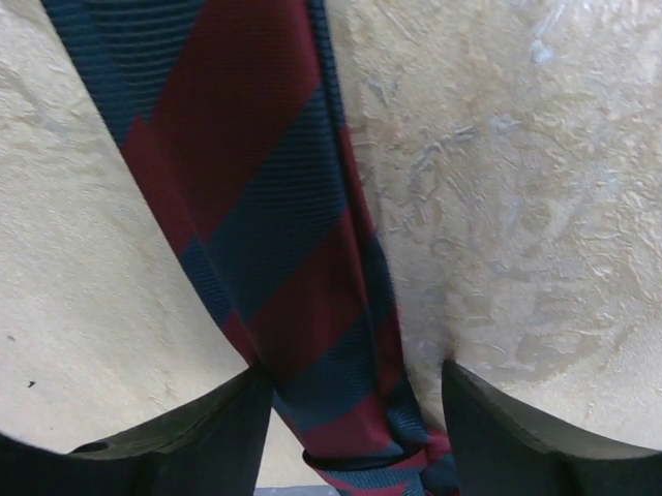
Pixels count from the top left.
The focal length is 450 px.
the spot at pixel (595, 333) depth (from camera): 13 centimetres.
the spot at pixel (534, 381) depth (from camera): 15 centimetres.
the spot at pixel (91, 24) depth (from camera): 8 centimetres.
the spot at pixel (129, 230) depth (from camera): 12 centimetres.
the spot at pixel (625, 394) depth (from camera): 15 centimetres.
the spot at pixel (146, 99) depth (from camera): 9 centimetres.
